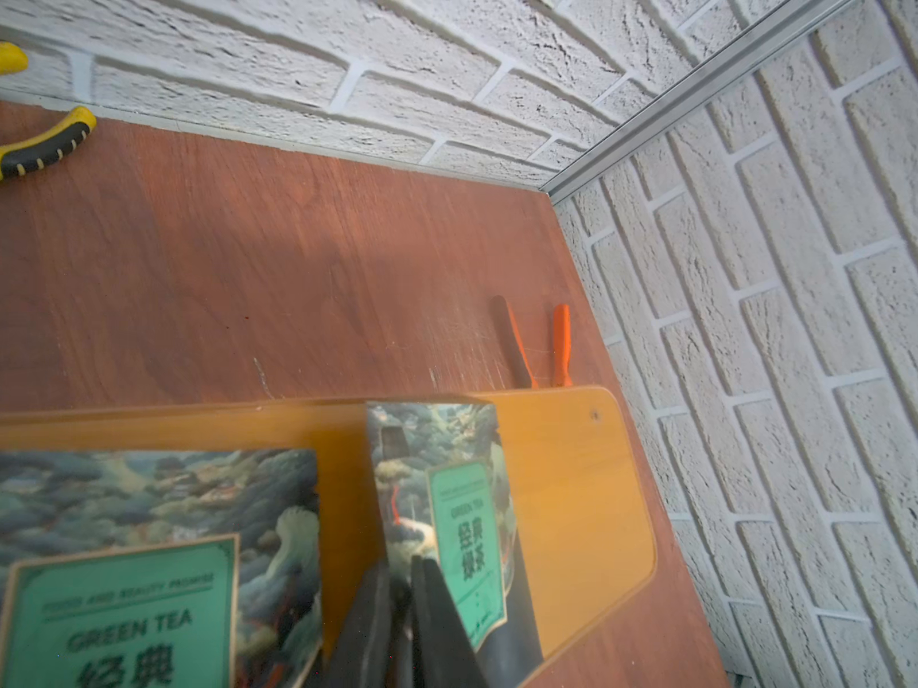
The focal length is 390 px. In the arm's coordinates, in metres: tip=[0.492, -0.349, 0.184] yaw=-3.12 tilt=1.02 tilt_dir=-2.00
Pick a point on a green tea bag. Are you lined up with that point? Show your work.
Green tea bag: pixel (449, 512)
Where the gripper would land, going straight down: (364, 568)
Offset right in the picture: about 0.013 m
Offset up in the picture: about 0.013 m
Picture right, in the arm's axes = (cos(yaw), sin(yaw)) = (cos(-3.12), sin(-3.12)) = (-1.000, -0.022)
Picture up, in the arm's axes = (-sin(yaw), cos(yaw)) = (0.022, -1.000)
Move = offset right * picture right + offset up * picture up = 0.013 * (-1.000, -0.022) + 0.013 * (0.022, -1.000) = (-0.013, -0.013) m
New position = tip + move = (0.492, -0.349) + (-0.013, -0.013) = (0.479, -0.362) m
Length of the move = sqrt((-0.013)^2 + (-0.013)^2) = 0.018 m
Lined up (within 0.02 m)? 0.018 < 0.02, so yes
